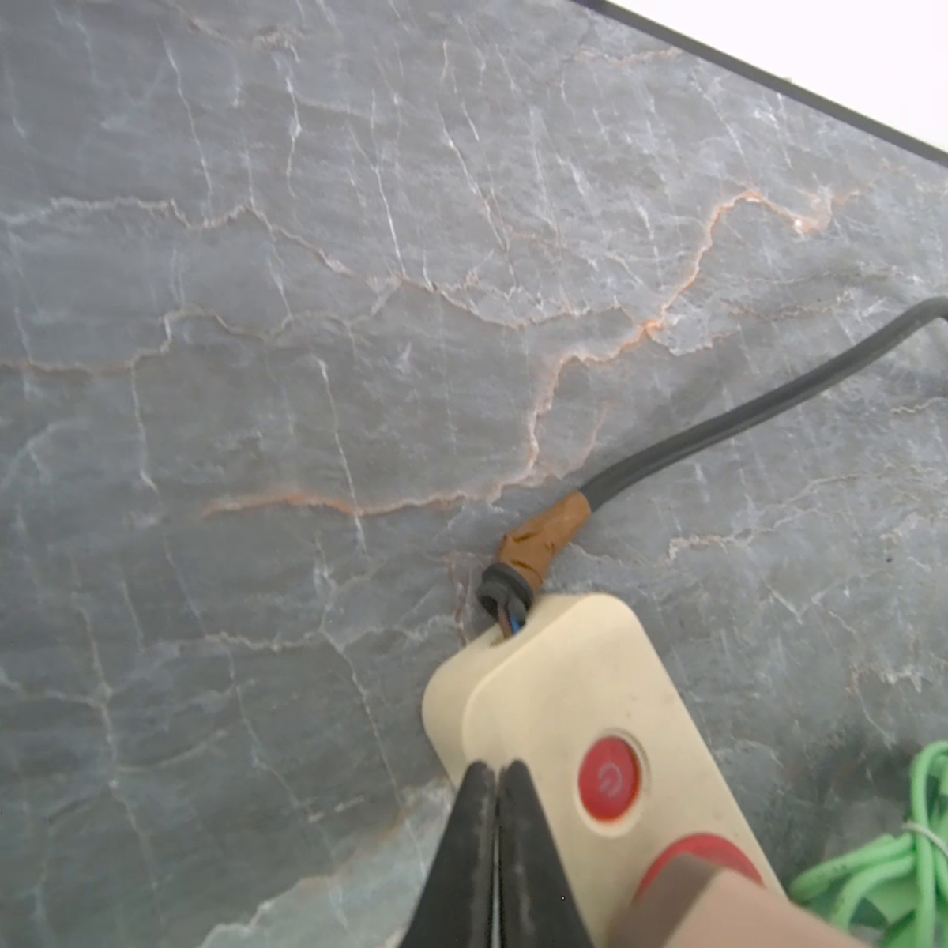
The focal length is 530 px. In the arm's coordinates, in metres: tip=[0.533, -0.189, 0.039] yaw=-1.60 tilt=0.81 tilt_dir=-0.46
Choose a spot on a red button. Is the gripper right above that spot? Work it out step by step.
Red button: at (611, 772)
Spot straight below the gripper: (451, 749)
Error right in the picture: about 0.024 m
Error up in the picture: about -0.001 m
Picture right, in the arm's axes = (cos(yaw), sin(yaw)) = (cos(-1.60), sin(-1.60)) = (-0.029, -1.000)
Picture up, in the arm's axes = (-sin(yaw), cos(yaw)) = (1.000, -0.029)
Move = error right * picture right + error up * picture up = 0.024 * (-0.029, -1.000) + (-0.001) * (1.000, -0.029) = (-0.002, -0.024) m
Target = tip + move = (0.533, -0.189) + (-0.002, -0.024) = (0.531, -0.213) m
Length of the move = sqrt((-0.002)^2 + (-0.024)^2) = 0.024 m
Lined up (within 0.02 m)? 0.024 >= 0.02, so no
